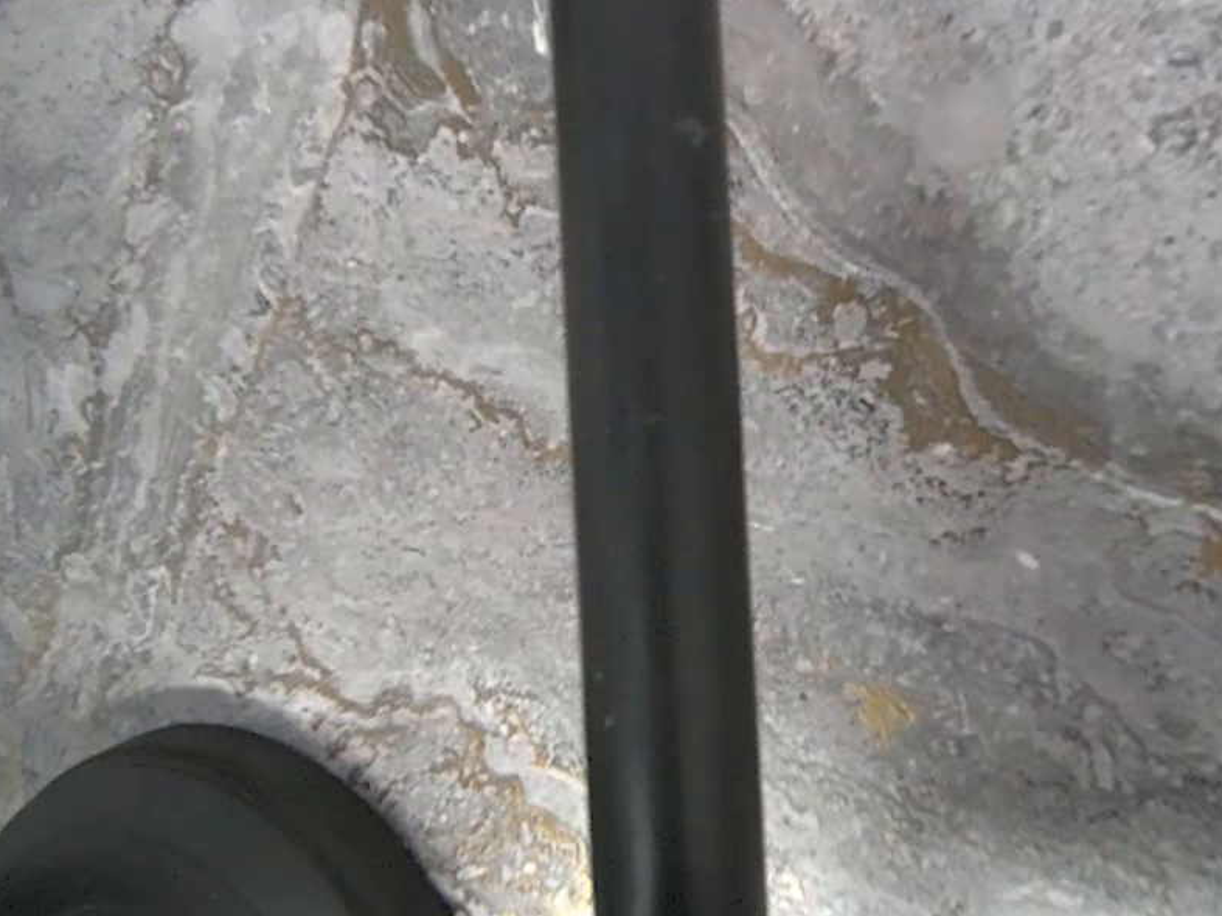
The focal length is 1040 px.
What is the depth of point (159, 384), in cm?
19.3
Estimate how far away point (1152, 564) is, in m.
0.134
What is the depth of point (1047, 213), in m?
0.137
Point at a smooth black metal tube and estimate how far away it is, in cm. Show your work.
Position in the image: (646, 225)
Endpoints: (576, 518), (743, 509)
Size in the image = √((743 - 576)² + (518 - 509)²) = 167 px
Real size ≈ 1.3 cm
Depth = focal length · real size / size in the image = 1040 · 1.3 / 167 = 8.1 cm
